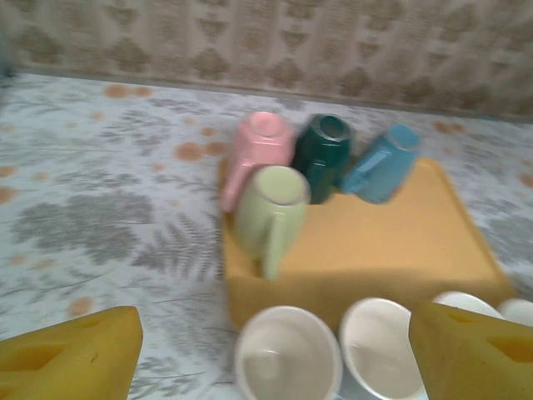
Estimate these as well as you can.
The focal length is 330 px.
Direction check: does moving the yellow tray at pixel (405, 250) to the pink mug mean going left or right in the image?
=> left
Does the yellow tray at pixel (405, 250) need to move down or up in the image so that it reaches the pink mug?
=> up
